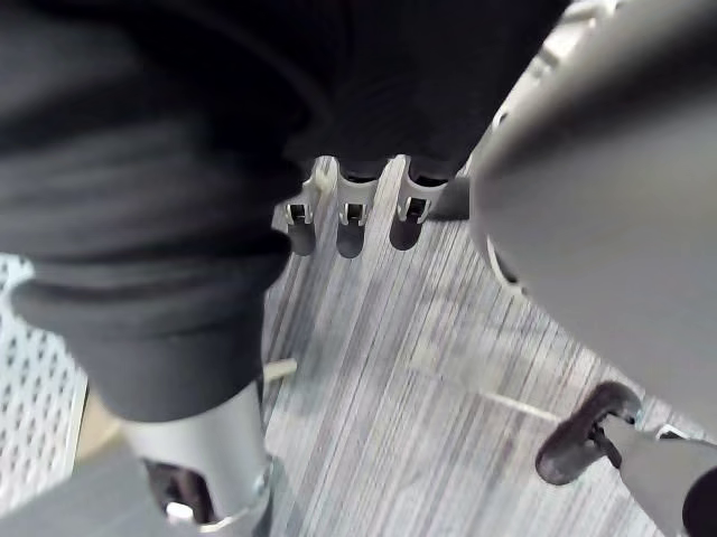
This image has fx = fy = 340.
- the surface at x=195, y=231 range from camera: 4.8 cm.
- measured distance the surface at x=195, y=231 to the surface at x=602, y=109: 12.0 cm.
- camera proximity the surface at x=602, y=109 vs the surface at x=243, y=340: The surface at x=243, y=340.
- farther from viewpoint the surface at x=588, y=112 vs the surface at x=62, y=83: The surface at x=588, y=112.
- measured depth of the surface at x=587, y=148: 10.5 cm.
- the surface at x=556, y=462 distance from viewpoint: 50.4 cm.
